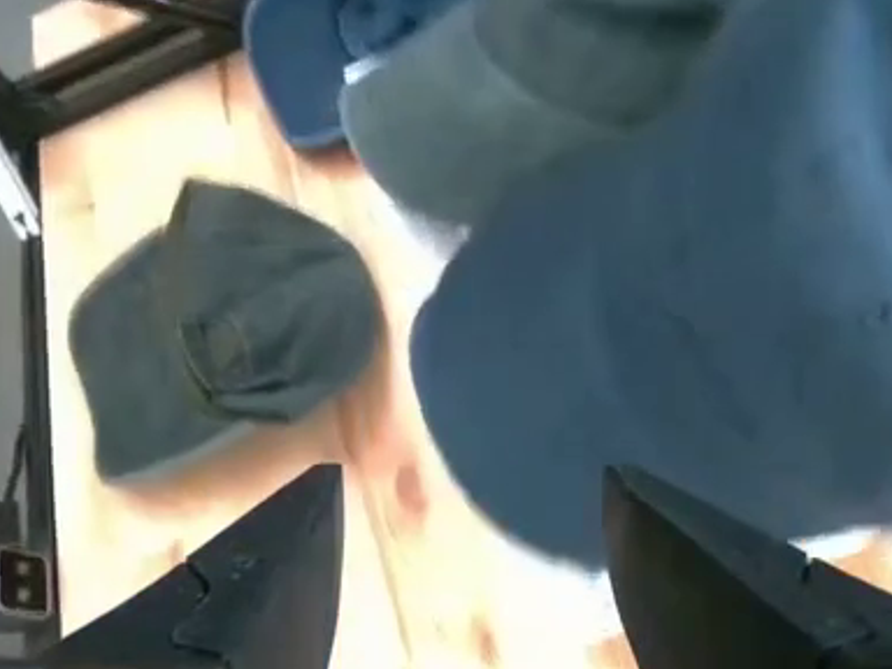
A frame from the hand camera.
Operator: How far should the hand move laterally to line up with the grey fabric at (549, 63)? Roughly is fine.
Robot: 4 centimetres to the right, roughly.
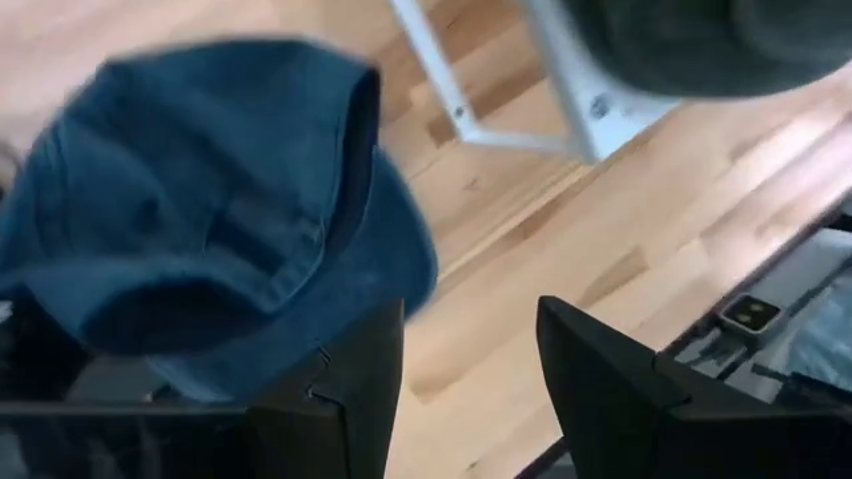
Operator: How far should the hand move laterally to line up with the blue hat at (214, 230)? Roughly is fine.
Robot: 14 centimetres to the left, roughly.
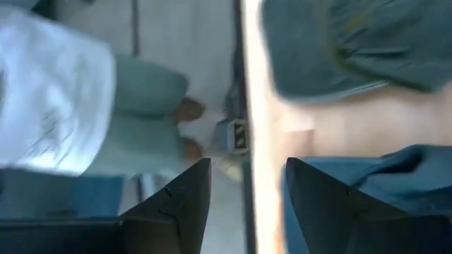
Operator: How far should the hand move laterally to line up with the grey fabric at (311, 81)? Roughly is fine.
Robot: 9 centimetres to the right, roughly.
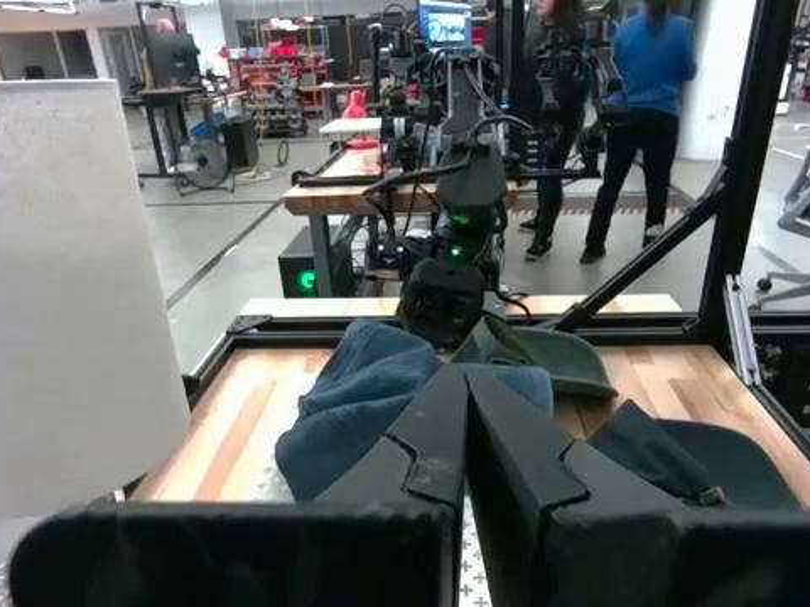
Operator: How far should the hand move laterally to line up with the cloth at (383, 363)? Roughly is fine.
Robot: 4 centimetres to the left, roughly.
